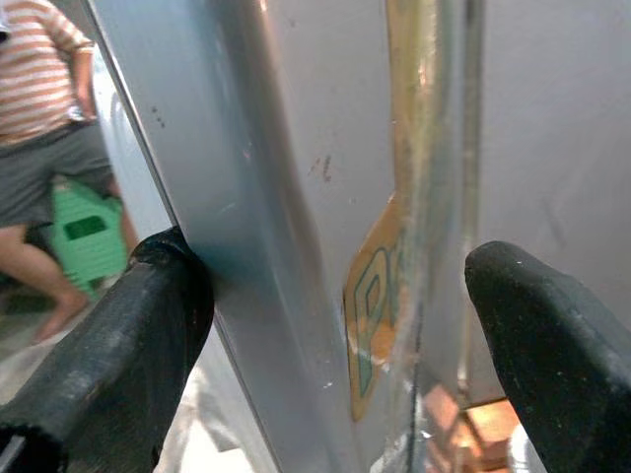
> whats closer to the camera pixel (563, 45) or pixel (246, 221)
Pixel (246, 221).
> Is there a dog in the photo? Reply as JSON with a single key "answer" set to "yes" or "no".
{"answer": "no"}
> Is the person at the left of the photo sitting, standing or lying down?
sitting
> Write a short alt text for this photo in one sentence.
Two dark gripper fingers on either side of a shiny silver-grey panel edge, with a person in a striped shirt in the background.
